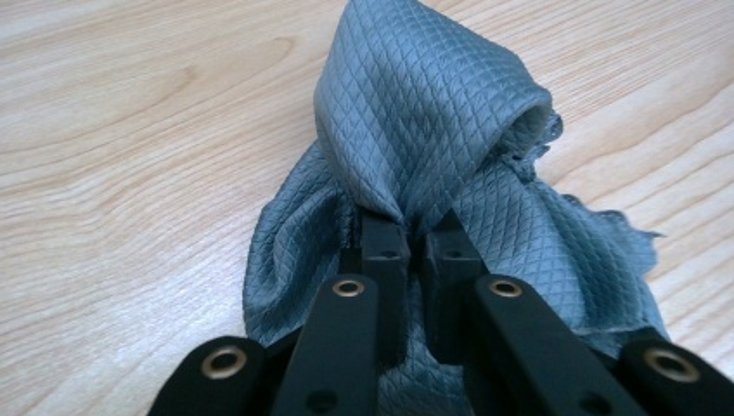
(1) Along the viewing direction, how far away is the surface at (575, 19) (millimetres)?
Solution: The depth is 175 mm.
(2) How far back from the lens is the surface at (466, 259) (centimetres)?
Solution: Around 7.6 cm.
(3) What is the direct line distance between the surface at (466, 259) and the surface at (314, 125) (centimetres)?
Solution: About 8.4 cm apart.
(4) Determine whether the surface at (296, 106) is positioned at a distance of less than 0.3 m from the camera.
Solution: yep
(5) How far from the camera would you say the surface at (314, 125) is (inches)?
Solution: The depth is 5.5 in.
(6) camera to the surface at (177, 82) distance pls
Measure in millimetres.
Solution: Its depth is about 146 mm.
